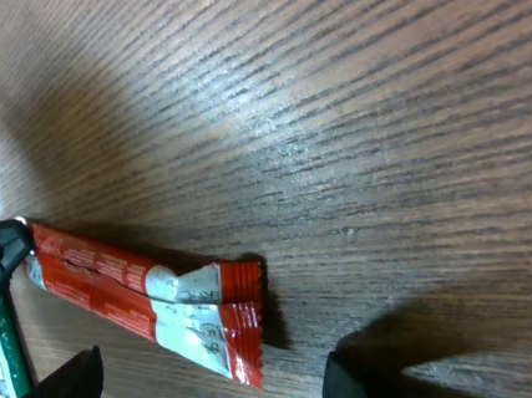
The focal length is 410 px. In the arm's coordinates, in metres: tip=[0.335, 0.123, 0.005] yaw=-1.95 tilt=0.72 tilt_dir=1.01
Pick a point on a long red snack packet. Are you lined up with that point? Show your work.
Long red snack packet: at (211, 331)
Going straight down, the gripper lands at: (246, 346)
Offset right in the image ≈ -0.009 m
Offset up in the image ≈ 0.002 m
Image right, in the arm's axes = (cos(yaw), sin(yaw)) = (cos(-1.95), sin(-1.95)) = (-0.370, -0.929)
Image up, in the arm's axes = (-sin(yaw), cos(yaw)) = (0.929, -0.370)
Move = offset right × image right + offset up × image up = -0.009 × (-0.370, -0.929) + 0.002 × (0.929, -0.370) = (0.005, 0.008) m
Goal = tip + move = (0.335, 0.123) + (0.005, 0.008) = (0.340, 0.131) m
Distance to move = √(0.005² + 0.008²) = 0.009 m
Lined up (within 0.02 m)? 0.009 < 0.02, so yes
